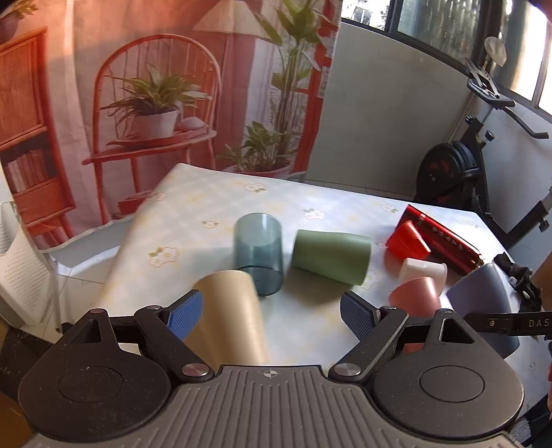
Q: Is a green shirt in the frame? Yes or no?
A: No.
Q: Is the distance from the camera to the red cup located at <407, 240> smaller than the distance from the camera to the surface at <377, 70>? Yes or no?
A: Yes.
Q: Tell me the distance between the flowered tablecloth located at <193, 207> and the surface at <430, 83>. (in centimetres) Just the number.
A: 151.2
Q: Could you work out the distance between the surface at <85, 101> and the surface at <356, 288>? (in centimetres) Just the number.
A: 78.3
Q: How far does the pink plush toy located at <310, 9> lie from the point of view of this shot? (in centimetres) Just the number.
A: Not in this picture.
